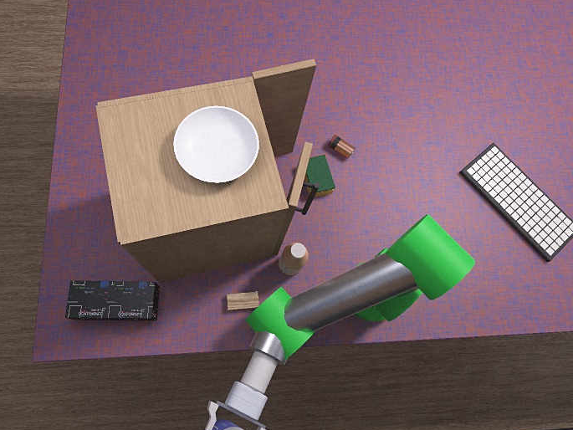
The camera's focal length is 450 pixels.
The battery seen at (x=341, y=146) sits 110.8 centimetres from the camera.
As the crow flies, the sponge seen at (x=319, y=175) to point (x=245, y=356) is 80.9 centimetres.
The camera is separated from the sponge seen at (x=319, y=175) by 107.1 centimetres.
